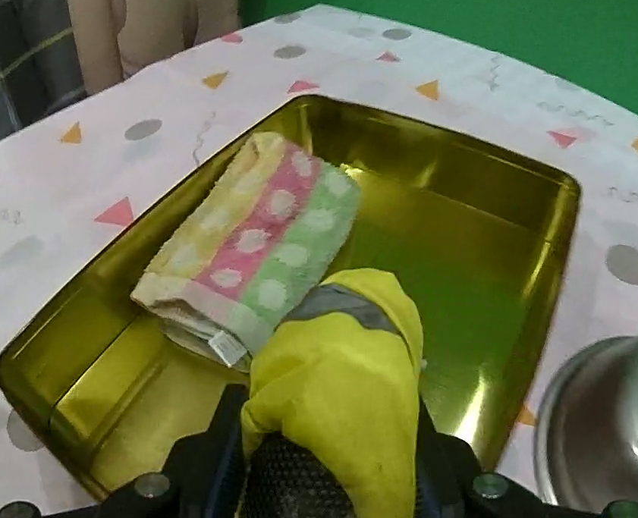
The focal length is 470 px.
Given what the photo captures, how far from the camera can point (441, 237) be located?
25.1cm

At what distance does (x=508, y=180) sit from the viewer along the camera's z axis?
9.34 inches

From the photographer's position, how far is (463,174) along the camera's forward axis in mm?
253

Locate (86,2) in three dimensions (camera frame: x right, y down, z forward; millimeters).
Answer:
(-274, -305, 441)

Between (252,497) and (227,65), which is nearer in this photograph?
(252,497)

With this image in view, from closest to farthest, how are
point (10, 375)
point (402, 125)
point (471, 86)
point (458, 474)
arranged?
point (458, 474) < point (10, 375) < point (402, 125) < point (471, 86)

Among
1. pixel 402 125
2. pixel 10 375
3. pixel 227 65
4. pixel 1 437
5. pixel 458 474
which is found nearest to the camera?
pixel 458 474

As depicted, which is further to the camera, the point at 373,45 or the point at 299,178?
the point at 373,45

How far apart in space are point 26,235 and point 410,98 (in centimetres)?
31.2

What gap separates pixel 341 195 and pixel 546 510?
0.637 feet

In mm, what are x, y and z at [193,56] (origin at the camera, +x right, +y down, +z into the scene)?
(-132, -215, 449)

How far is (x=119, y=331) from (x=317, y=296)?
0.136m

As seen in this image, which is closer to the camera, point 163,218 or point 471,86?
point 163,218

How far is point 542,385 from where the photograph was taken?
0.191 m

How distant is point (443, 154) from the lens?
253mm

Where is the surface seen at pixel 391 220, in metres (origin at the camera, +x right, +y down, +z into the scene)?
(0.041, -0.022, 0.262)

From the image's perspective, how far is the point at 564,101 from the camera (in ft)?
1.201

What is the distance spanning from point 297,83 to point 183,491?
14.47 inches

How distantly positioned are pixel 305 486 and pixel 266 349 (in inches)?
1.45

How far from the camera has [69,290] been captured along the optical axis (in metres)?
0.179

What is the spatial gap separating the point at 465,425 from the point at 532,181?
0.132 meters

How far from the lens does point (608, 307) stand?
217 mm

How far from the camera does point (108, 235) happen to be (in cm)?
26.4
